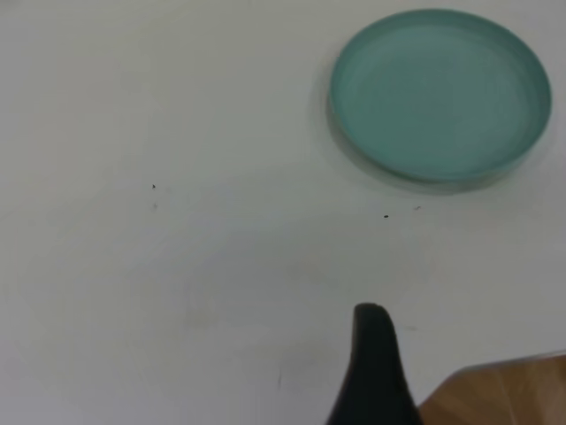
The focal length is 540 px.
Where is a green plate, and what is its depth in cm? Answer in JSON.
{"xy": [440, 93], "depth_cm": 52.3}
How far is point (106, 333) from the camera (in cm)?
44.0
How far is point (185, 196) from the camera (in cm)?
49.1
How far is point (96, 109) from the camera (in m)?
0.539
